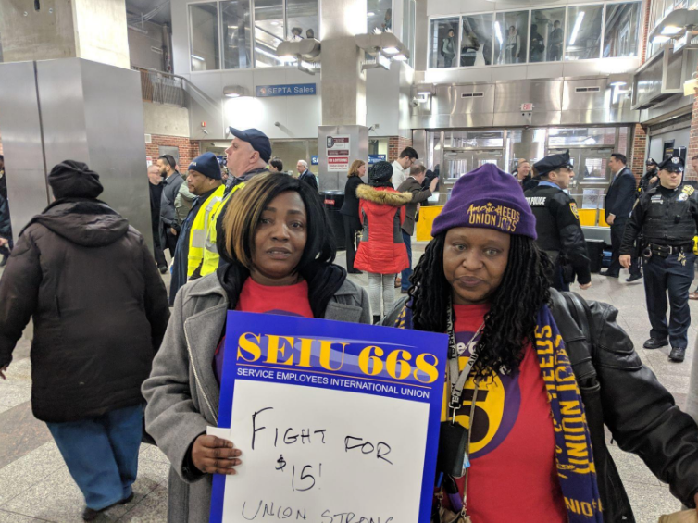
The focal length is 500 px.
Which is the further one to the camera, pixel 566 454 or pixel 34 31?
pixel 34 31

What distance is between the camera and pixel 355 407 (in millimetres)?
1129

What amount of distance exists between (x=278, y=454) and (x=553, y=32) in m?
17.0

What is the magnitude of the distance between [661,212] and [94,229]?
5165mm

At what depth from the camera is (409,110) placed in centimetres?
1584

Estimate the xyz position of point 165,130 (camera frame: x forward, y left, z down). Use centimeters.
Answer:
(1680, 623, -446)

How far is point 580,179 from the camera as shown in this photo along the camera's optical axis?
15.1 m

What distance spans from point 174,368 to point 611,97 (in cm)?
1597

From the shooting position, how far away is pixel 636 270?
824 centimetres

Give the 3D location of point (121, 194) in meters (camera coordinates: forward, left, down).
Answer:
(4.37, 2.01, -0.59)

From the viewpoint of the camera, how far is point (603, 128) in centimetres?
1487

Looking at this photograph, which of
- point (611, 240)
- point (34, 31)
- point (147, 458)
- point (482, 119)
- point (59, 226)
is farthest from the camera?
point (482, 119)

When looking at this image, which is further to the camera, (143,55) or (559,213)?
(143,55)

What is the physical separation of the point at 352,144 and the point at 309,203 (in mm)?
8307

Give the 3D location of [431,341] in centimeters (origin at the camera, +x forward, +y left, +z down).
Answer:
(109, -18, 18)

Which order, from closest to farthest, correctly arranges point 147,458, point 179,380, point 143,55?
1. point 179,380
2. point 147,458
3. point 143,55

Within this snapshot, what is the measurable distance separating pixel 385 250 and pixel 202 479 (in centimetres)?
451

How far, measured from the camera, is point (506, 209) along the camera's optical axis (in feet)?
4.16

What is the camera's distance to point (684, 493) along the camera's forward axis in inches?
46.1

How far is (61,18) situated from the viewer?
13.8 ft

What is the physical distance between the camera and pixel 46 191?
4668 millimetres

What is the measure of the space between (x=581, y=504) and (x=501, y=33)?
1672cm

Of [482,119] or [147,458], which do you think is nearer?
[147,458]
